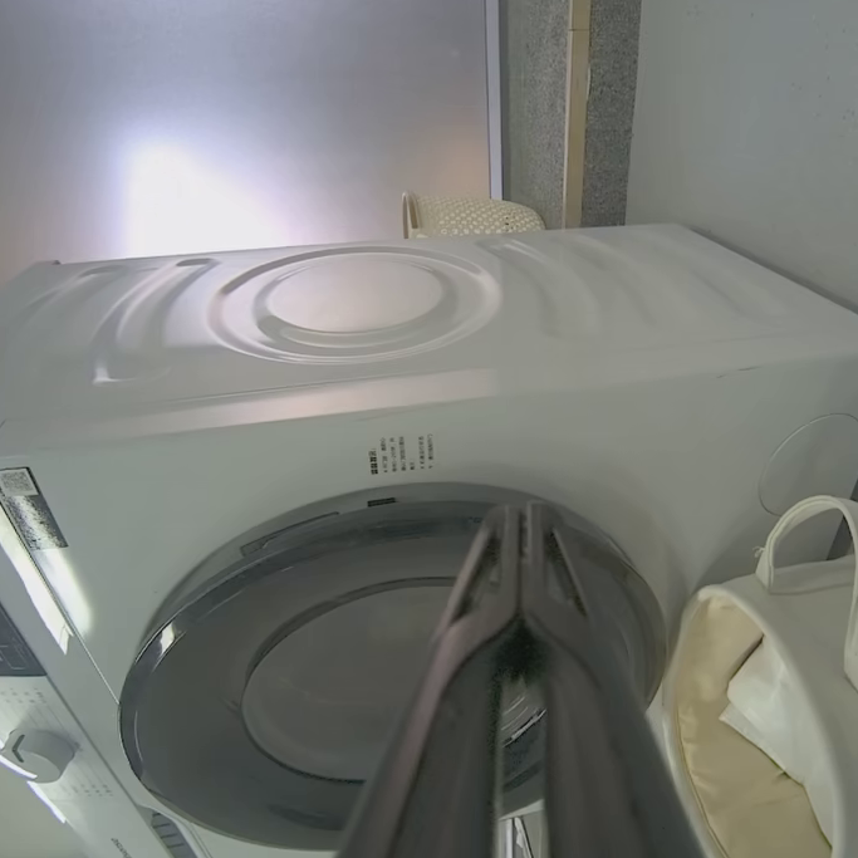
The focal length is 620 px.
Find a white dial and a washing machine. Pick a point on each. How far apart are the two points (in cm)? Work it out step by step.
White dial: at (39, 751), depth ≈ 49.4 cm
Washing machine: at (151, 496), depth ≈ 38.0 cm
Offset across the image ≈ 28.0 cm
Depth offset = 49.4 - 38.0 = 11.4 cm
Straight-line distance = √(offset across the image² + depth offset²) = √(28.0² + 11.4²) = 30.2 cm
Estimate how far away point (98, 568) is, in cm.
39.8
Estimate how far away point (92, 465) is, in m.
0.361
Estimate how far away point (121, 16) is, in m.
0.911
